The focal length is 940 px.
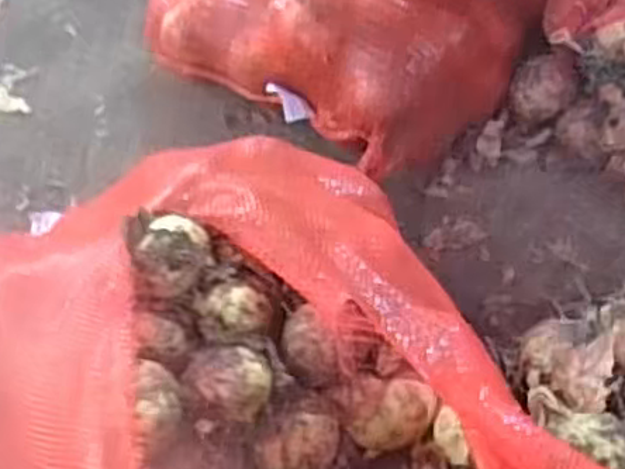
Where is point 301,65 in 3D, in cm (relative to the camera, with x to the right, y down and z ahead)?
(-1.2, -18.5, 103.2)

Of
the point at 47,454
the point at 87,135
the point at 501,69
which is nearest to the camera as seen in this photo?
the point at 47,454

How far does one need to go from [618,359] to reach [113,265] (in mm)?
454

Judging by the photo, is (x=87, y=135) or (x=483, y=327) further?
(x=87, y=135)

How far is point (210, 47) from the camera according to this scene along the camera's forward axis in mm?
1095

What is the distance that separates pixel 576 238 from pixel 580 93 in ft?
0.555

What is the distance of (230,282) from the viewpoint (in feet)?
2.714

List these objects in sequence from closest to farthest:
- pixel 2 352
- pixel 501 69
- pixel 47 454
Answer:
1. pixel 47 454
2. pixel 2 352
3. pixel 501 69

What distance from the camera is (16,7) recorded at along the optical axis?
1.351m

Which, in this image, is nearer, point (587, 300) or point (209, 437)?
point (209, 437)

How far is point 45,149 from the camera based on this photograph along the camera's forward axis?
117.2cm

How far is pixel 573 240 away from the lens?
39.86 inches

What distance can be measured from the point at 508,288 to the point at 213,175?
1.083 ft

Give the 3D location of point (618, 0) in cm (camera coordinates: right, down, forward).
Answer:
(32.0, -24.5, 99.8)

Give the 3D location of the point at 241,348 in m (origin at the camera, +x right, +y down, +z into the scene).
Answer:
(-0.060, 0.097, 0.795)

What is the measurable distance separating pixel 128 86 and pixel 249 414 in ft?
1.916

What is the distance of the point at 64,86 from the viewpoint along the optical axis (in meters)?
1.244

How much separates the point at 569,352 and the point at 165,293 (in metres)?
0.364

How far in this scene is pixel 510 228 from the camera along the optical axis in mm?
1034

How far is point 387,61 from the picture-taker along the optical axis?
3.237ft

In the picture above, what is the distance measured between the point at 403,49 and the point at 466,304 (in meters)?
0.273

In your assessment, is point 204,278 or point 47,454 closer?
point 47,454

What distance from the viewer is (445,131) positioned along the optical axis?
3.535 ft
